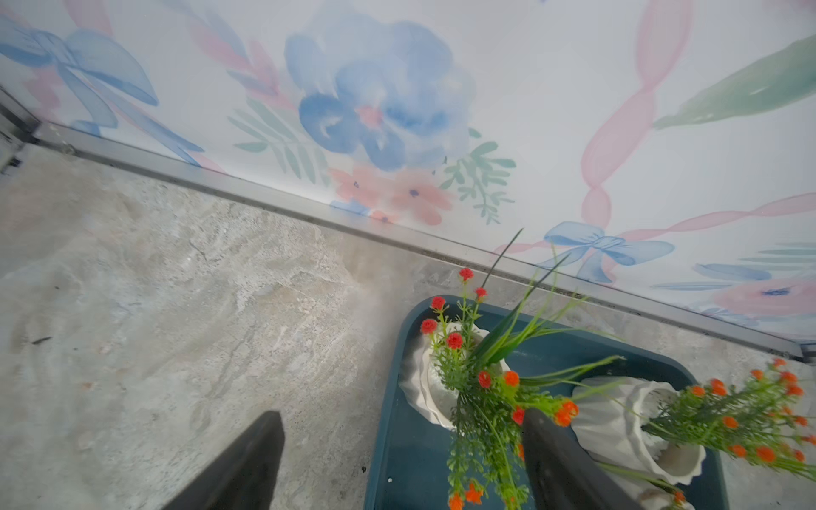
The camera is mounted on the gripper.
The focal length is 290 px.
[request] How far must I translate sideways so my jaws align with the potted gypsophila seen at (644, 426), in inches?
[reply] right by 9.8
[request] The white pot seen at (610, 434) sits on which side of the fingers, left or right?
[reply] right
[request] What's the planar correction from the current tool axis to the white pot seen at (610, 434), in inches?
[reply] right by 8.4 / down by 7.7
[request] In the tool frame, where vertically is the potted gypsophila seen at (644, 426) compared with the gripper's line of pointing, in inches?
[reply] down by 7.3
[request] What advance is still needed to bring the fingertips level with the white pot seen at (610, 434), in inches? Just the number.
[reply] 4.9
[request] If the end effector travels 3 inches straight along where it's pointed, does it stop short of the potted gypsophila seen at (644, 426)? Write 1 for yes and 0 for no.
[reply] 1
